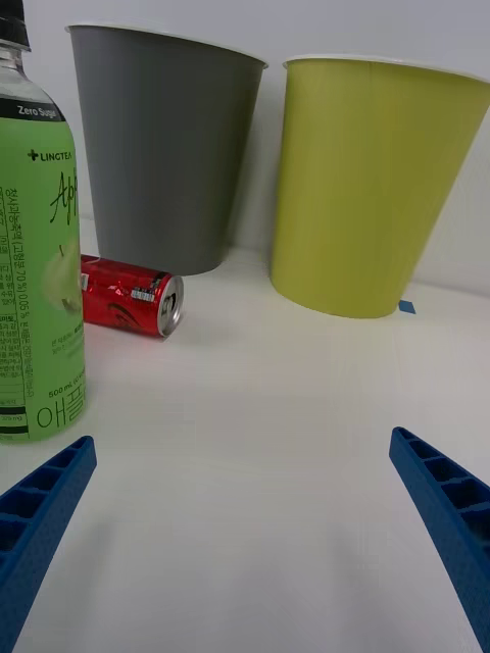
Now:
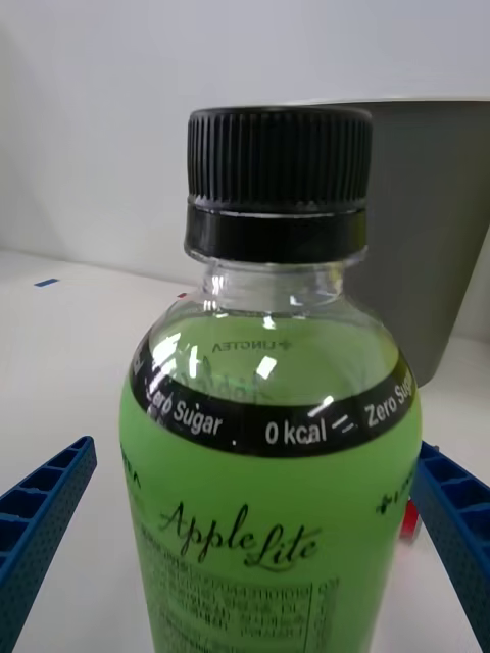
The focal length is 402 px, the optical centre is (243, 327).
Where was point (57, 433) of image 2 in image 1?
out of view
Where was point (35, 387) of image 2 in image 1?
out of view
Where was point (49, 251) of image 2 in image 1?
out of view
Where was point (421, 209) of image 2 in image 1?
[183, 123]
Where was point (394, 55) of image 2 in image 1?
[183, 7]
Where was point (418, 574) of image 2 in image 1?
[161, 353]
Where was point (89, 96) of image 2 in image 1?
out of view
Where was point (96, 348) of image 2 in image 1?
out of view
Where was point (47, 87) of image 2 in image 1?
out of view
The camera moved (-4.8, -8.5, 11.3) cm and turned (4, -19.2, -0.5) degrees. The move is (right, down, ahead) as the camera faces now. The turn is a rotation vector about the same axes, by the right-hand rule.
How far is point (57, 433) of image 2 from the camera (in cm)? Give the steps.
Match in image 1: out of view, so can't triangulate
Depth ≈ 30.5 cm
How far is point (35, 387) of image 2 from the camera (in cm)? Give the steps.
Match in image 1: out of view, so can't triangulate
Depth ≈ 36.2 cm
